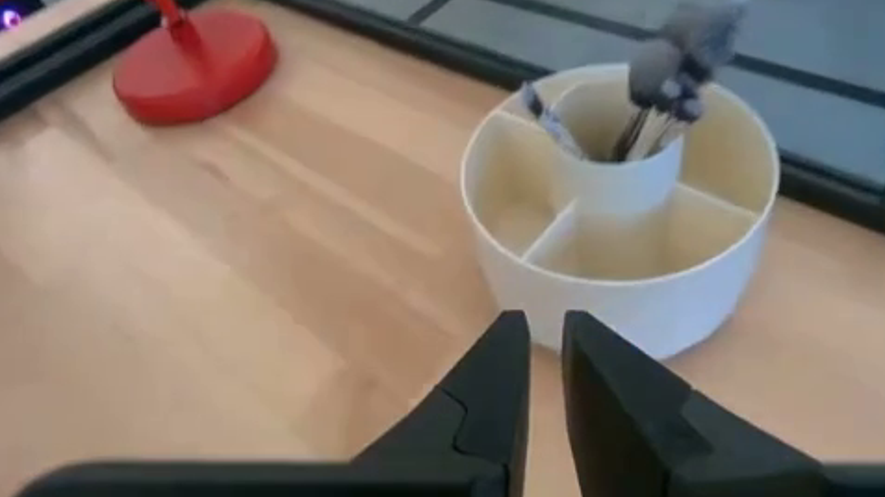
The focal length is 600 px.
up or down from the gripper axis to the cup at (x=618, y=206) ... down
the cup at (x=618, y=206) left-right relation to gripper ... right
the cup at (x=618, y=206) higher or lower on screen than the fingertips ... higher
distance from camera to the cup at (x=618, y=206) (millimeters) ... 264
